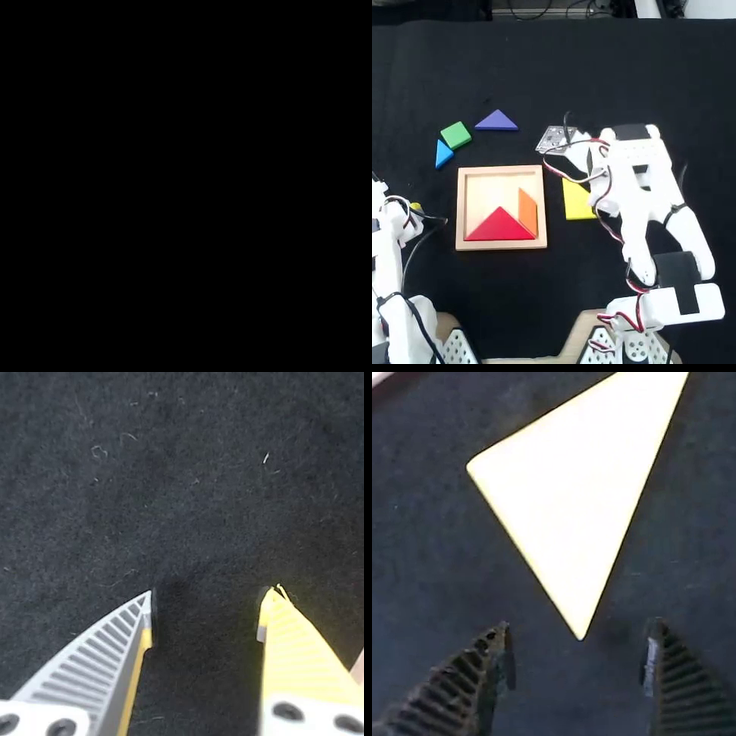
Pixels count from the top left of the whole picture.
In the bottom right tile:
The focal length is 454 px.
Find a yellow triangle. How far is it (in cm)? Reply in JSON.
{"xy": [588, 514], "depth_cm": 14.1}
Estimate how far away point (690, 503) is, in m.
0.14
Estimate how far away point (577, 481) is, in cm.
13.6
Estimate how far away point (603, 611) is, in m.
0.16
